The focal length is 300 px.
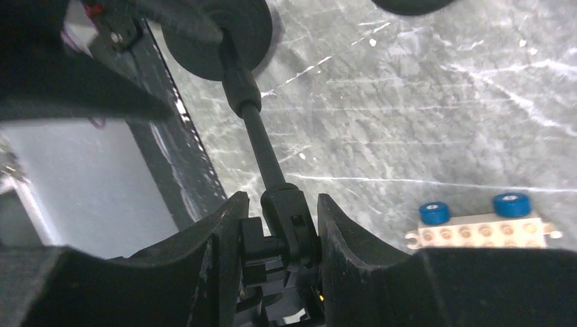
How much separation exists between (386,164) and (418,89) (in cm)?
8.1

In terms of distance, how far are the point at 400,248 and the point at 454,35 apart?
220 millimetres

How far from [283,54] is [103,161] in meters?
0.389

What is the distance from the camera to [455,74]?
0.266 metres

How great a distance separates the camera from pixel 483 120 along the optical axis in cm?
26.5

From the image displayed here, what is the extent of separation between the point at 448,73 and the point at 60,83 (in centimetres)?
29.1

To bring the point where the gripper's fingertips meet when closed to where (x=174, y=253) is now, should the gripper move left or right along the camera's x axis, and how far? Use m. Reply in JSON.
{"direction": "left", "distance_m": 0.024}

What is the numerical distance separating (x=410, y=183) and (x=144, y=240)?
451mm

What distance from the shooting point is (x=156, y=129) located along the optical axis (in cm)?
43.6

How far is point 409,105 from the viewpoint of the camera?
11.34 inches

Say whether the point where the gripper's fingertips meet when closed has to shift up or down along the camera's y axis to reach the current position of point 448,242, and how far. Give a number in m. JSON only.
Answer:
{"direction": "down", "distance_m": 0.056}

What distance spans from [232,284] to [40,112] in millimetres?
133

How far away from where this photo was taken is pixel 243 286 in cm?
12.0

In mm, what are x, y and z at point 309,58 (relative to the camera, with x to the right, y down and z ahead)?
(17, -112, 319)

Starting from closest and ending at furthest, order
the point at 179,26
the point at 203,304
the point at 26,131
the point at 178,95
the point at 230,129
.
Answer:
the point at 203,304, the point at 179,26, the point at 230,129, the point at 178,95, the point at 26,131

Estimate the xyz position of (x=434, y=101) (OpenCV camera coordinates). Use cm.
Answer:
(13.3, -5.7, 27.8)

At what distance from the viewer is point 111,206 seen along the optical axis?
1.750ft

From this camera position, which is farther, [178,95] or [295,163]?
[178,95]

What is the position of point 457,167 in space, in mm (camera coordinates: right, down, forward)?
(158, 5, 283)

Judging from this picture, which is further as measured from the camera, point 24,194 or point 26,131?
point 24,194

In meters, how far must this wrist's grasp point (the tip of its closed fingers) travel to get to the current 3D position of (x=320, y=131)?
0.195

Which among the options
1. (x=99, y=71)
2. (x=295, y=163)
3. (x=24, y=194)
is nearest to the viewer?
(x=99, y=71)

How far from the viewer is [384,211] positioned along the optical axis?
0.324 metres

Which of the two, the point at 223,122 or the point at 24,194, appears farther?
the point at 24,194

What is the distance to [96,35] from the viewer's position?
444 millimetres

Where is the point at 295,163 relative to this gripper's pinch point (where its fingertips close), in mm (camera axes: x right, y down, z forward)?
(8, -17, 207)

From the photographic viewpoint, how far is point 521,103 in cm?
25.0
